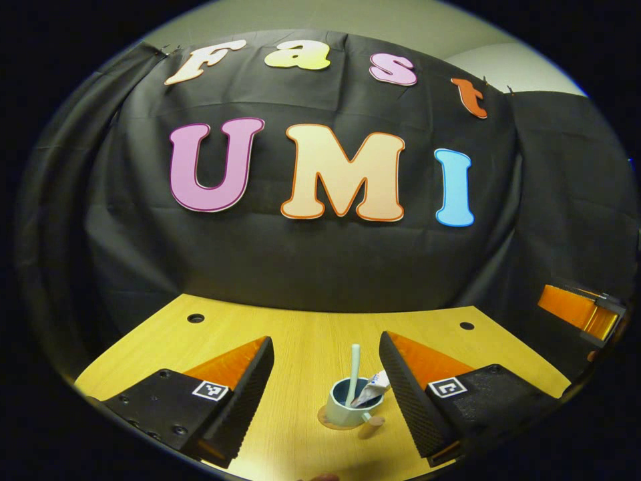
Hey, which is nearer the camera, the spot at pixel 188,346 or the spot at pixel 191,160? Tell me briefly. The spot at pixel 188,346, I think.
When you look at this photo, can you tell me which of the two, the spot at pixel 497,258 or the spot at pixel 217,369, is positioned farther away from the camera that took it? Tell me briefly. The spot at pixel 497,258, I'd say.
How far off is the spot at pixel 461,329 from whoever took this picture? Tell me briefly. About 52.0 cm.
Estimate the camera's range to the spot at pixel 431,149. Tell me briefly. Maybe 54.7 cm.
Let me know the depth of the spot at pixel 177,194. Answer in a sentence. That's 49.9 cm.
Say how far the spot at pixel 431,149 is from the spot at pixel 188,346. Answer in a sentence. It comes to 89.9 cm.
Distance, the spot at pixel 177,194 to the spot at pixel 497,258? Tell me briefly. ~114.6 cm
